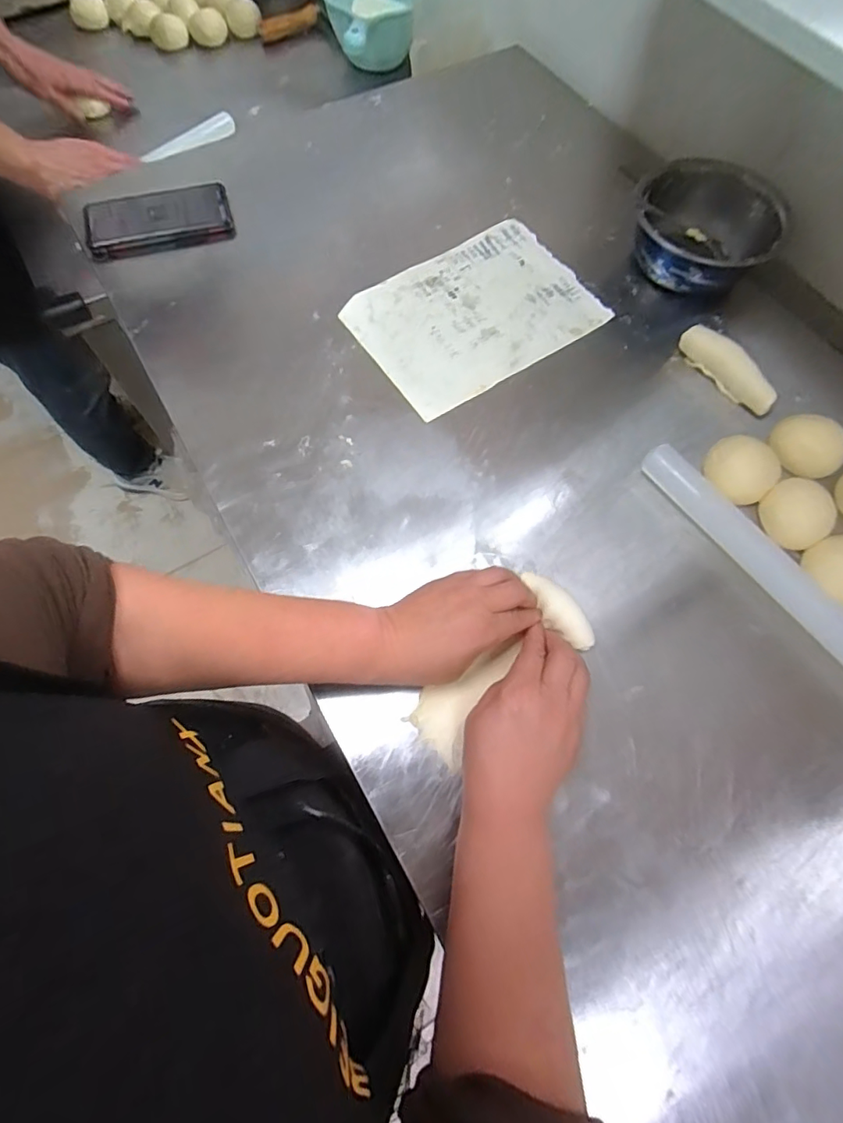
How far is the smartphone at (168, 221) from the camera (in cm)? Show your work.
Edge pixels: (85, 235), (231, 211)
Actual span across the line of sight: about 17.3 cm
Span in the image = sqrt((231 - 85)^2 + (235 - 211)^2) = 148 px
Focal length: about 510 px
Depth = focal length * actual span / span in the image = 510 * 17.3 / 148 = 59.6 cm
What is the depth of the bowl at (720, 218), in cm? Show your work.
Edge pixels: (635, 224), (787, 224)
Actual span across the line of sight: about 16.8 cm
Span in the image = 787 - 635 = 152 px
Depth = focal length * actual span / span in the image = 510 * 16.8 / 152 = 56.4 cm
